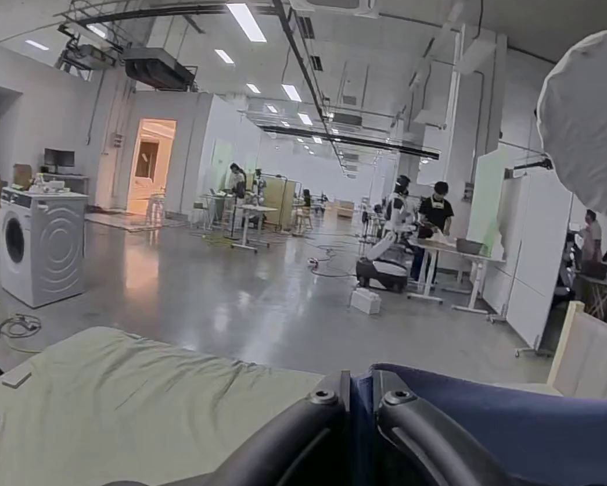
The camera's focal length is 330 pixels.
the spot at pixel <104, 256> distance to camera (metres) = 3.96
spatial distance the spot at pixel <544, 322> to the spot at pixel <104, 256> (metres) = 5.08
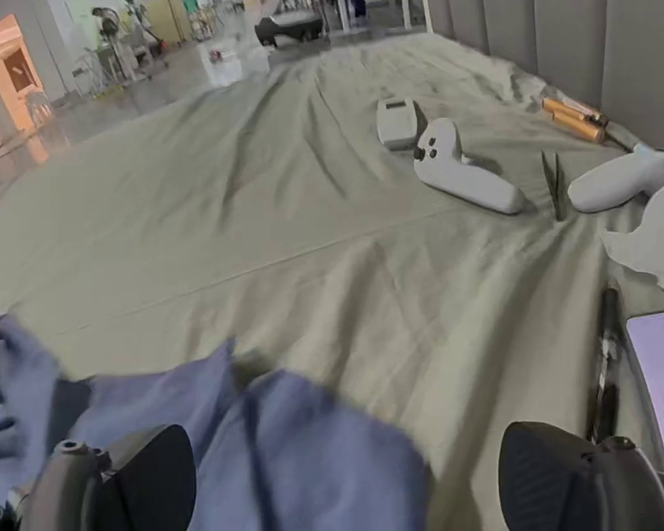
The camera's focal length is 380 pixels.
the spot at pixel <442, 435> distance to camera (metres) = 0.19
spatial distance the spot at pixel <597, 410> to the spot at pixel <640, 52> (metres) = 0.39
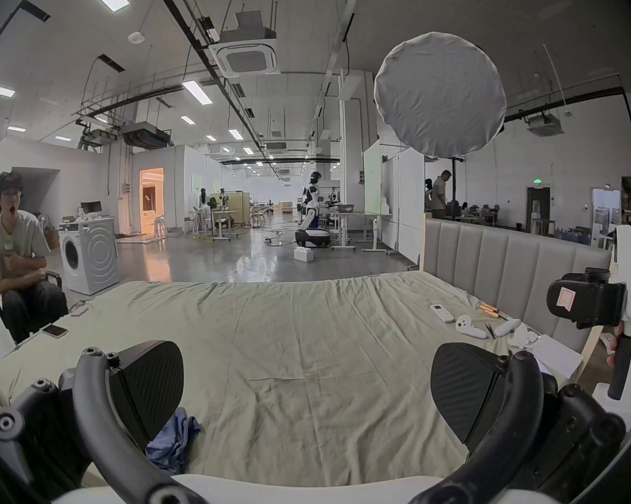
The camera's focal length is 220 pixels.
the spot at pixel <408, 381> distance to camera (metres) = 0.51
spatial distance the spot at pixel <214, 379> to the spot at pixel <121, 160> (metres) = 8.38
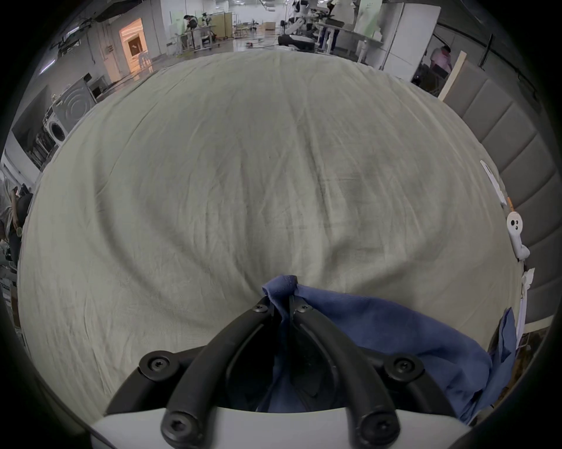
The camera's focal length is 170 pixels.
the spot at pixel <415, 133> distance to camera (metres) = 0.19
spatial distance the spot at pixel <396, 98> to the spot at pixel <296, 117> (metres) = 0.31
